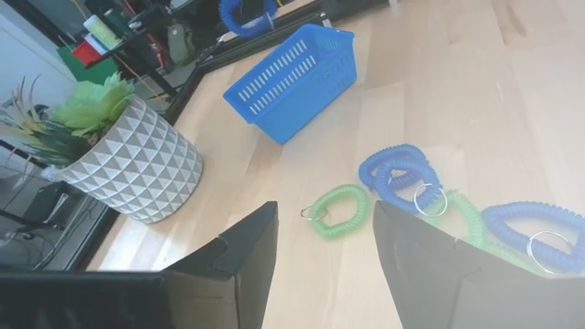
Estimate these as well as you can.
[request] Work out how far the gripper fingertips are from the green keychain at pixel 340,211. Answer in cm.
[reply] 15.9
